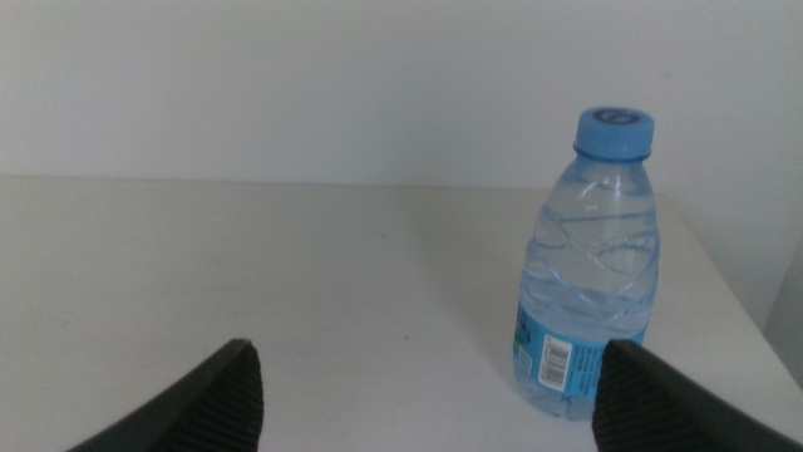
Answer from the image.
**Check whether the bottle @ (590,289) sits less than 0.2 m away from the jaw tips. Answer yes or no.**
Yes

